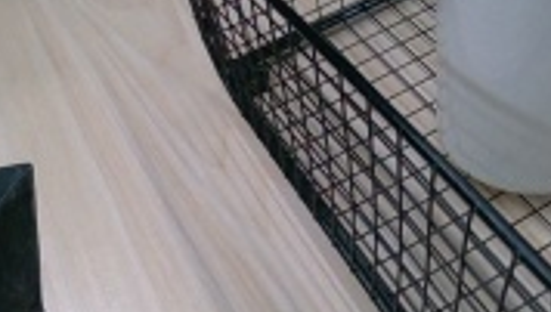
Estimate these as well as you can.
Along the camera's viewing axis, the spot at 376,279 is 9.4in out.
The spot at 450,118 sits 9.5in from the camera.
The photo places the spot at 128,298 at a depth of 10.1in.
